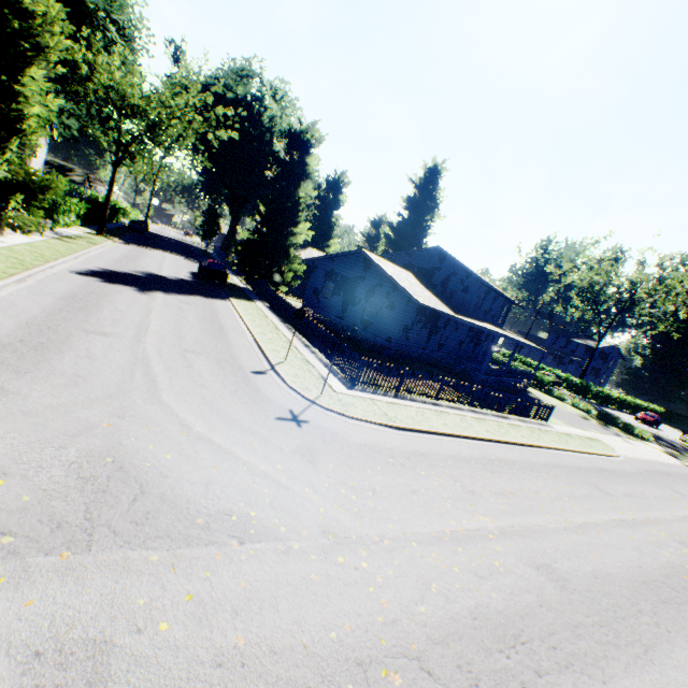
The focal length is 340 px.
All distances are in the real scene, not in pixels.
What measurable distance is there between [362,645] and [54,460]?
5159 mm

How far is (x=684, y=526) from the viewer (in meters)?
12.7

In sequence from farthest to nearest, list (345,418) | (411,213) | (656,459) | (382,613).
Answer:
(411,213) → (656,459) → (345,418) → (382,613)

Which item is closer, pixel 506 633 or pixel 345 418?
pixel 506 633

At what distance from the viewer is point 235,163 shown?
51531mm

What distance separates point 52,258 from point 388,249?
151 feet

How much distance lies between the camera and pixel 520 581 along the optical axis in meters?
6.47

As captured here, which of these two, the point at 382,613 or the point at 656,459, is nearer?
the point at 382,613

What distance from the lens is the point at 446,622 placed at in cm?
500

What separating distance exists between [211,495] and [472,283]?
29.9m

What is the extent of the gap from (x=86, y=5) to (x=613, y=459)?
51.5 metres

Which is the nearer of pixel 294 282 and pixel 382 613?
pixel 382 613

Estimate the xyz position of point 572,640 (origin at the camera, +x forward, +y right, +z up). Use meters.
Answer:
(5.54, 3.68, -4.77)

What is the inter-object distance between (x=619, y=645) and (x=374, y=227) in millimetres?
62433

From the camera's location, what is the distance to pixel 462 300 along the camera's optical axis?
3144 cm

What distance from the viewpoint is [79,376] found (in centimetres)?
776

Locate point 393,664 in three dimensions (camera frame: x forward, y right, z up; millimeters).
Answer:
(4164, 605, -3884)

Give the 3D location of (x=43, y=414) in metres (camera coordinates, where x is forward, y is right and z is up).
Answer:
(6.16, -5.38, -1.26)

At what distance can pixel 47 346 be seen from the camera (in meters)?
8.57

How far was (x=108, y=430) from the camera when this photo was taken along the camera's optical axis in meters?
6.37

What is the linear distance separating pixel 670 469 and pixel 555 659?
81.8 ft

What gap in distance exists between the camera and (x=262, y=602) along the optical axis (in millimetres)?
4316

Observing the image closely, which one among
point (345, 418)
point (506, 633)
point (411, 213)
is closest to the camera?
point (506, 633)
